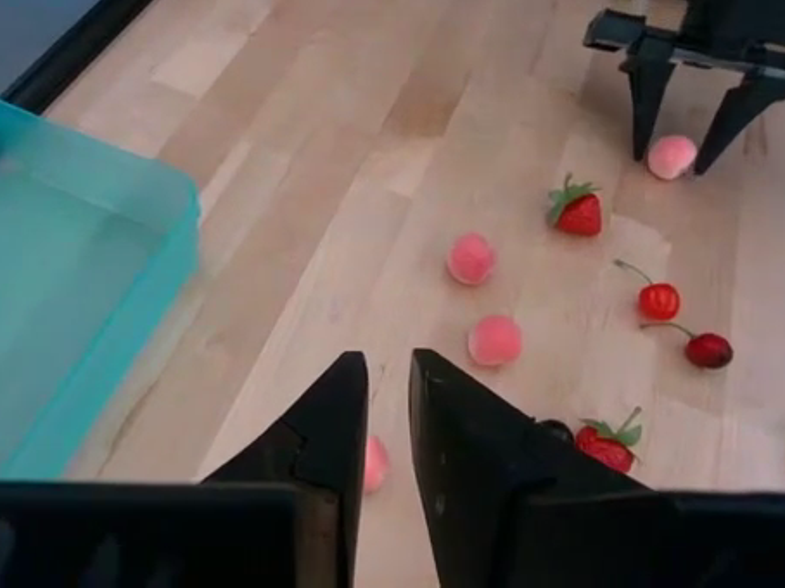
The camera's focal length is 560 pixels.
> Shove the pink peach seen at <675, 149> toward the pink fruit seen at <493, 336>: does it go right or left in this picture?
A. right
B. left
B
> If this photo were mirrored top-to-bottom, would the pink peach appear on the left or right of the pink fruit seen at <493, 336>?
A. left
B. right
B
